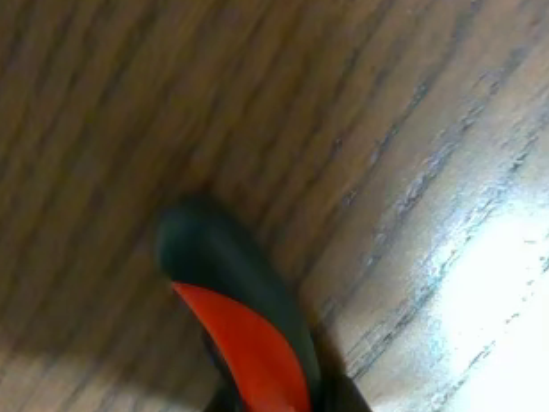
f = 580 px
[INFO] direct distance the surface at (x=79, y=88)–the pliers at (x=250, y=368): 5 cm.
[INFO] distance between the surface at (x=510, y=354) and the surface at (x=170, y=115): 6 cm.
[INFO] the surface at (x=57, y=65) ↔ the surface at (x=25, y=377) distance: 5 cm.
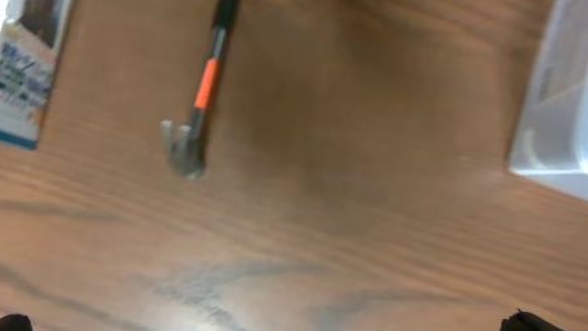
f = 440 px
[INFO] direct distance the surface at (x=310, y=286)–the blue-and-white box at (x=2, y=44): 24 cm.
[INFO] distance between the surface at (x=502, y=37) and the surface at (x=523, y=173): 10 cm.
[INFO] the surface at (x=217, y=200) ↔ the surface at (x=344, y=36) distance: 15 cm.
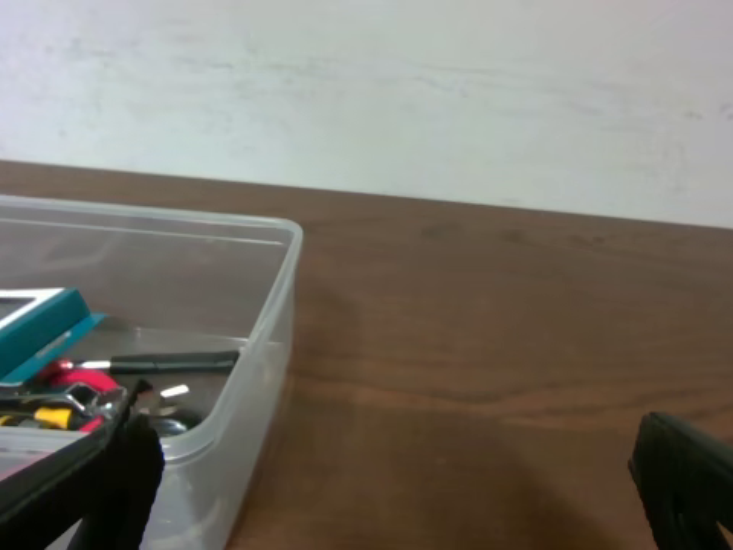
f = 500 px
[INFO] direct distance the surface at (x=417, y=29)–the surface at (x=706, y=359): 41 cm.
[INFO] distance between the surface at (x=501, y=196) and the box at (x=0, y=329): 51 cm.
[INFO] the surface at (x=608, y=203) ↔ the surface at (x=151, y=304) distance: 52 cm.
